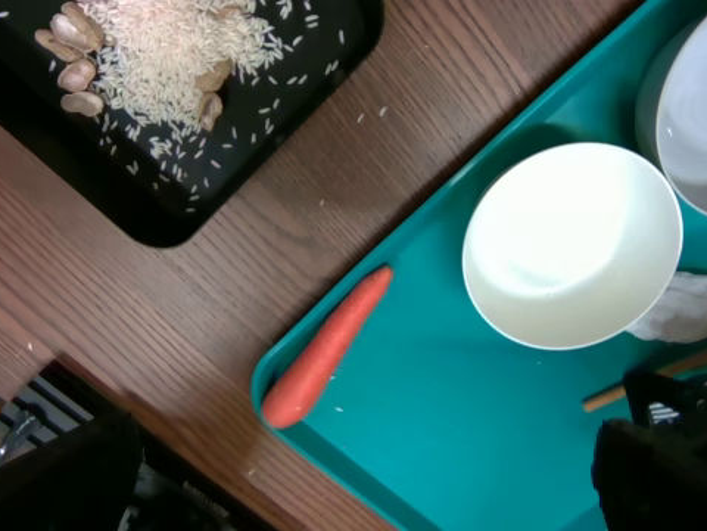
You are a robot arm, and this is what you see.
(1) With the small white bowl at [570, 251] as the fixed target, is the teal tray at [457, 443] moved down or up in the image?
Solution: up
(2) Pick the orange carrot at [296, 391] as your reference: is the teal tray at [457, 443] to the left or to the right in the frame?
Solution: right
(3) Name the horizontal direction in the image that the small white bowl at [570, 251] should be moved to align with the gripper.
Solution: left
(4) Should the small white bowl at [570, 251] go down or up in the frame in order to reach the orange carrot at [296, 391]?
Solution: down
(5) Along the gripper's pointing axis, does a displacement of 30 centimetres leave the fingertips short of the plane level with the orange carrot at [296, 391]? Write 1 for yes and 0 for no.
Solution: 0
